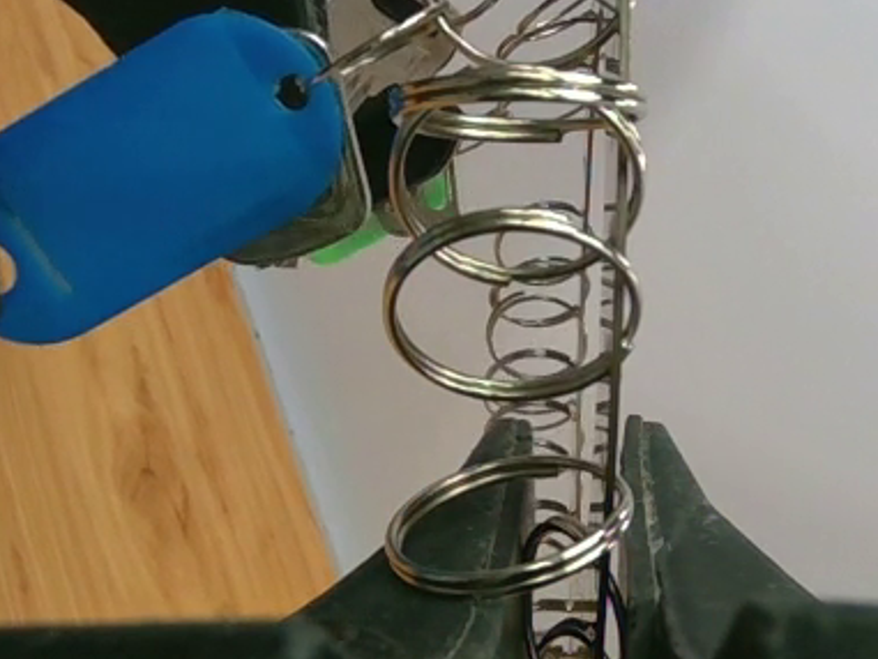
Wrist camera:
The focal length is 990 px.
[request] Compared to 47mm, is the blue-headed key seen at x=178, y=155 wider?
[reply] No
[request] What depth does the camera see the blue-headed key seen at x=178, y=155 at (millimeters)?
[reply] Approx. 93mm
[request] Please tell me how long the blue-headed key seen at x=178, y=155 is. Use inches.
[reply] Approx. 1.3in
